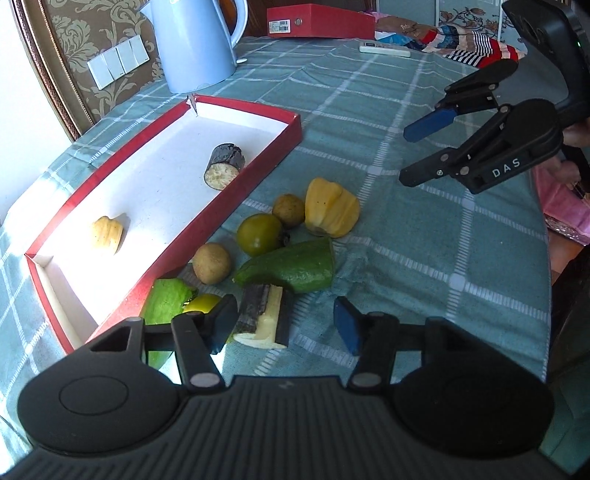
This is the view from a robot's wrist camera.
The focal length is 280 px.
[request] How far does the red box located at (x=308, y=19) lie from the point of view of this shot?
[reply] Depth: 52.7 centimetres.
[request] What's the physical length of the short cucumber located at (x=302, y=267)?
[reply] About 6.7 centimetres, I think.
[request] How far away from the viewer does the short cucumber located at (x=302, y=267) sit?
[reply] Approximately 17.2 centimetres.
